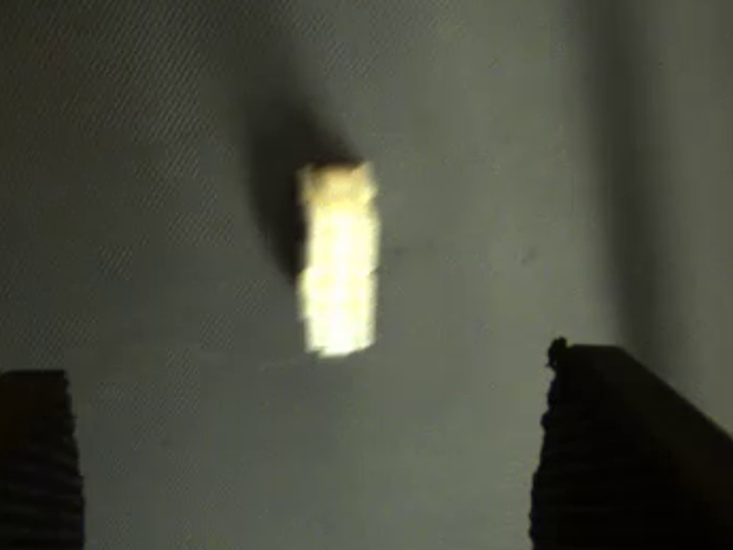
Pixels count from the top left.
1. Seen from the camera, which is farther off, the white terminal at pixel (341, 258) or the surface at (519, 514)?
The surface at (519, 514).
2. Tell me the distance between the camera and the surface at (100, 330). Roughly is fine. Say it as you would aloud.
Ten inches.
3. How far does the camera sit from the surface at (296, 521)? Roughly is fine. Say it as you would aloud.
Eleven inches.
